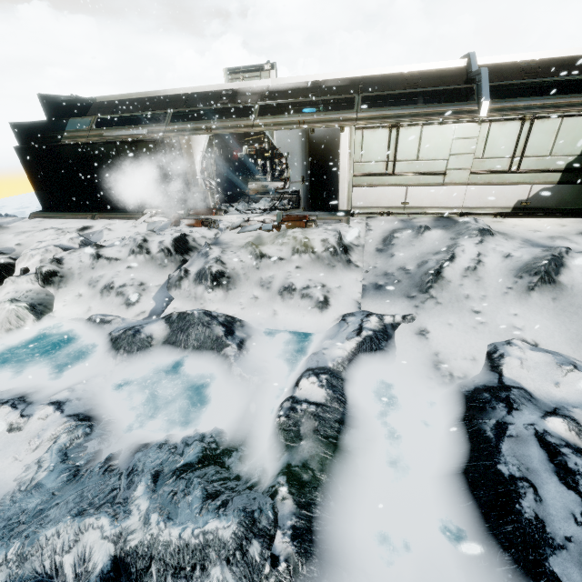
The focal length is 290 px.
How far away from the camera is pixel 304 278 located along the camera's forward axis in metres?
7.51

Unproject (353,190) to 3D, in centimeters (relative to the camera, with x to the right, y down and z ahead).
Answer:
(219, -353, 1023)

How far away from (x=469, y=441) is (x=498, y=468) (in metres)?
0.56

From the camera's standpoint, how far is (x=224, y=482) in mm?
3586

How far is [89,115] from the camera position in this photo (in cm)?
1330

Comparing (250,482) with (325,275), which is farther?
(325,275)

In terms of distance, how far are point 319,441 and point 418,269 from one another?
493 centimetres

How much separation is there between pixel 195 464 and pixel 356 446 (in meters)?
2.19

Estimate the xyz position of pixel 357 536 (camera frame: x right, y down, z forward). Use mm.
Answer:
(777, 2861, 3385)

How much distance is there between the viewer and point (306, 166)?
1018 centimetres

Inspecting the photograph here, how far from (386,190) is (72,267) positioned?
400 inches

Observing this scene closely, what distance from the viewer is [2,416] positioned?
476cm

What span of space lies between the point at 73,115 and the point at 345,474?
59.1ft

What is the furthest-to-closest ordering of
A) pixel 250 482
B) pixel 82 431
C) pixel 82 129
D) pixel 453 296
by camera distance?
pixel 82 129, pixel 453 296, pixel 82 431, pixel 250 482

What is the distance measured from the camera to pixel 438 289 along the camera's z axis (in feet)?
21.8

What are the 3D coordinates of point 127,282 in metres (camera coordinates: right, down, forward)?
(-4.40, -0.23, 7.85)

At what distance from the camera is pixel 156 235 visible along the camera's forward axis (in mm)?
9289

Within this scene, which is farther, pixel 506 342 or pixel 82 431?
pixel 506 342

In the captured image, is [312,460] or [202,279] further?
[202,279]

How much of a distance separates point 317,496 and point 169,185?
11.8 metres

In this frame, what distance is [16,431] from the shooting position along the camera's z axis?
4539mm

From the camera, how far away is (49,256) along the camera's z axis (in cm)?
886

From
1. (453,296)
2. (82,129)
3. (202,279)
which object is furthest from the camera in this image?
(82,129)
